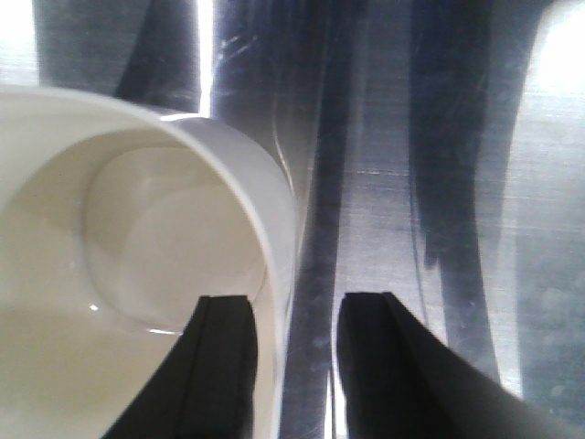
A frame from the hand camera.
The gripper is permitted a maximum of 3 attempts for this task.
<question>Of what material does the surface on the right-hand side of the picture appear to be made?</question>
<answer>It appears to be made of shiny metal.</answer>
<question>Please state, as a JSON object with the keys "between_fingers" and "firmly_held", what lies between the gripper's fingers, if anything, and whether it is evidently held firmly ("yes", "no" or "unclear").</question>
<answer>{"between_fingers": "rim of a pale round dish", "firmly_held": "unclear"}</answer>
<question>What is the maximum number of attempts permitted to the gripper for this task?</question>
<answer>The gripper is permitted a maximum of 3 attempts.</answer>
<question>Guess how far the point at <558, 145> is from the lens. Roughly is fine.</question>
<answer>The point at <558, 145> appears at a camera distance of 0.20 m.</answer>
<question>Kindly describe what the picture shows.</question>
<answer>The picture shows two black gripper fingers positioned on either side of the rim of a pale, round dish, which is set against a shiny, grey metallic surface.</answer>
